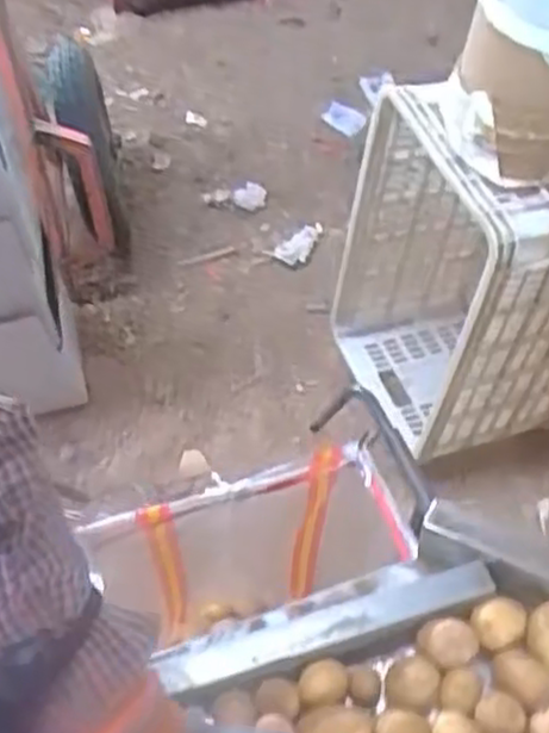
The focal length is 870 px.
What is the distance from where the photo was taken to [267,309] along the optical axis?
1705mm

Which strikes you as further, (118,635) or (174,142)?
(174,142)

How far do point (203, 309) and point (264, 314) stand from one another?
5.09 inches

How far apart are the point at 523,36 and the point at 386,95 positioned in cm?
22.5

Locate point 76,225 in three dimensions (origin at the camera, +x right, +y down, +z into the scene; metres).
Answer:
(-0.375, -0.259, 1.722)

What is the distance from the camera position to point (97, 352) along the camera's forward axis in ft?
5.41

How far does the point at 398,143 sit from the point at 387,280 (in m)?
0.31

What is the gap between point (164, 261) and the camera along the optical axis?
1.78 meters

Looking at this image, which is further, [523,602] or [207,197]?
[207,197]

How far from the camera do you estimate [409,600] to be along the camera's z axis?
1.974 feet

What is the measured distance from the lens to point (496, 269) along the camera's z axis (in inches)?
46.03

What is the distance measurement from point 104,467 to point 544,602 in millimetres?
1080

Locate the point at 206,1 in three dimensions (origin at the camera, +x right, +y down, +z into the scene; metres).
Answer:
(-0.154, -0.824, 2.156)

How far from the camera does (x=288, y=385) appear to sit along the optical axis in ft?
5.25

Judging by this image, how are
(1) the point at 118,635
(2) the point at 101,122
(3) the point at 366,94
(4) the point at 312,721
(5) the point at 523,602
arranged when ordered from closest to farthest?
(1) the point at 118,635, (4) the point at 312,721, (5) the point at 523,602, (2) the point at 101,122, (3) the point at 366,94

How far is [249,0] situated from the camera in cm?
213.8

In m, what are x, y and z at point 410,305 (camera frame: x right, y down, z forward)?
(0.253, -0.108, 1.649)

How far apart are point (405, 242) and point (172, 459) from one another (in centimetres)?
55.5

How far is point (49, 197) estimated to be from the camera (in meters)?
1.62

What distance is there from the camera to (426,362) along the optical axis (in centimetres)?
161.4

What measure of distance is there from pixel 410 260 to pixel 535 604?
103.7 cm

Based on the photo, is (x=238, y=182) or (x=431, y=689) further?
(x=238, y=182)

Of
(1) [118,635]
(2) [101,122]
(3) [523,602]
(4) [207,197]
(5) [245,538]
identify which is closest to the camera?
(1) [118,635]
